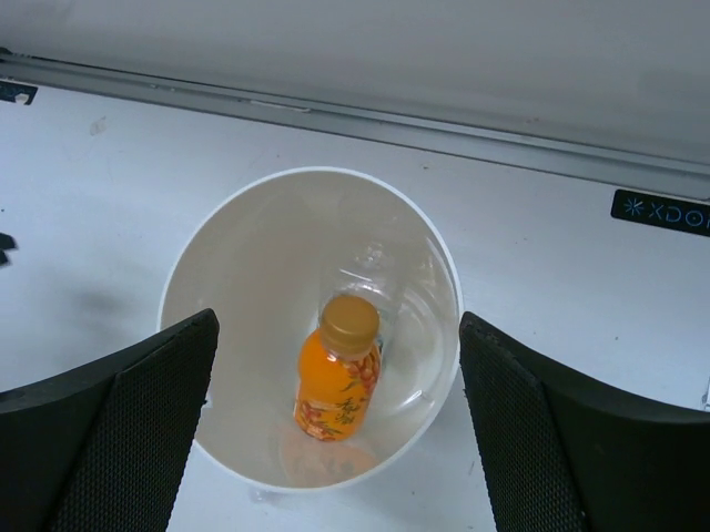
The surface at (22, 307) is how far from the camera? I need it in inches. Around 24 in.
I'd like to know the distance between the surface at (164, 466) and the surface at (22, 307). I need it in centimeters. It's about 67 cm.
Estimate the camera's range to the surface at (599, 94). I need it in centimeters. 41 cm.
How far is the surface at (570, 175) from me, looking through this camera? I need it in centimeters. Maybe 49 cm.
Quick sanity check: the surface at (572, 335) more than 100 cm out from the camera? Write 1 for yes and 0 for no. 0
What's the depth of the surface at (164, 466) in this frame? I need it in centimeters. Roughly 11 cm.
